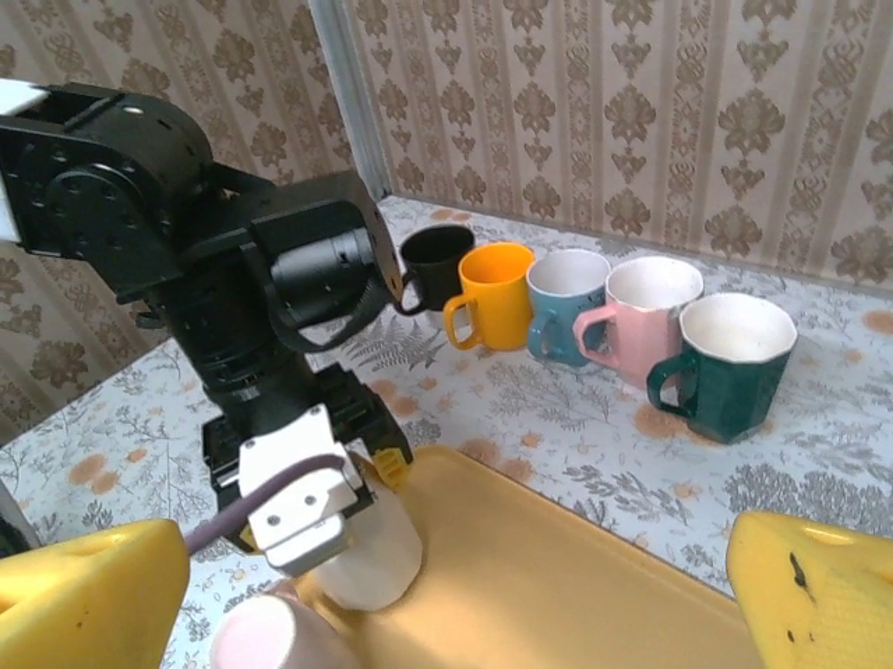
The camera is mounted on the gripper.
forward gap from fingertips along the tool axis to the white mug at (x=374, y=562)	0.204 m.
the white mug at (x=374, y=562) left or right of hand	Left.
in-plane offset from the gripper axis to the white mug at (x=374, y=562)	0.052 m left and 0.230 m down.
